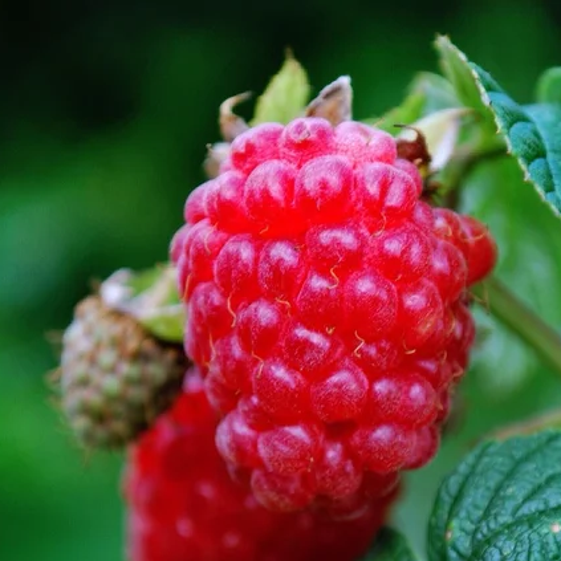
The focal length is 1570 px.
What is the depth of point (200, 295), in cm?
9.3
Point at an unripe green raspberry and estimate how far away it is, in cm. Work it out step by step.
Position in the image: (114, 375)
Endpoints: (98, 296), (122, 446)
Span in the image = √((122 - 98)² + (446 - 296)²) = 152 px
True span ≈ 1.0 cm
Distance = focal length · true span / span in the image = 1570 · 1.0 / 152 = 10.3 cm
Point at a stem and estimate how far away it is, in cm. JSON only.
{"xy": [547, 342], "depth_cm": 11.6}
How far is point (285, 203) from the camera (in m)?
0.091
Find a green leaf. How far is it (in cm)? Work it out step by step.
Position in the image: (523, 264)
Endpoints: (509, 158), (528, 373)
Span in the image = √((528 - 509)² + (373 - 158)²) = 216 px
True span ≈ 1.7 cm
Distance = focal length · true span / span in the image = 1570 · 1.7 / 216 = 12.4 cm
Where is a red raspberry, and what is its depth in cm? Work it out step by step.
Position in the image: (325, 309)
Endpoints: (314, 118), (338, 500)
Span in the image = √((338 - 314)² + (500 - 118)²) = 383 px
True span ≈ 2.2 cm
Distance = focal length · true span / span in the image = 1570 · 2.2 / 383 = 9.0 cm
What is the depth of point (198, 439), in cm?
11.2
